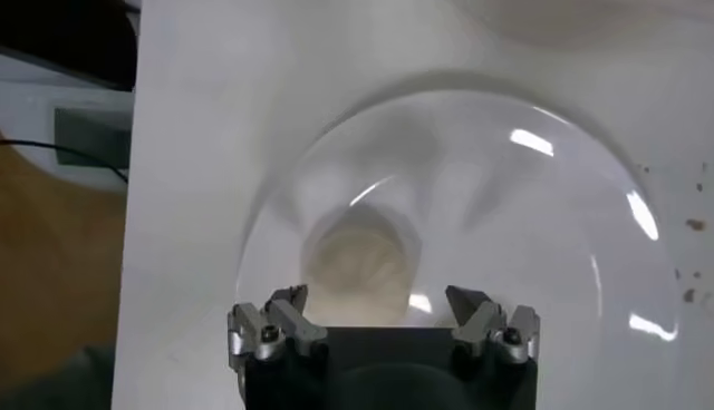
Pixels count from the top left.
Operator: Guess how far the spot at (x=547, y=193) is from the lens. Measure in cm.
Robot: 27.7 centimeters.
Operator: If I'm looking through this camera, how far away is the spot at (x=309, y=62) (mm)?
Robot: 280 millimeters.
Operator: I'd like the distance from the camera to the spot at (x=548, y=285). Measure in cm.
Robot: 28.1 centimeters.
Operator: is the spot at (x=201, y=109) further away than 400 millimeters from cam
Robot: Nope.
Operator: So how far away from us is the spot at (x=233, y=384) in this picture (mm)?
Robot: 277 millimeters.
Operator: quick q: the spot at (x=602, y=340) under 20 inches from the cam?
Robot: Yep.
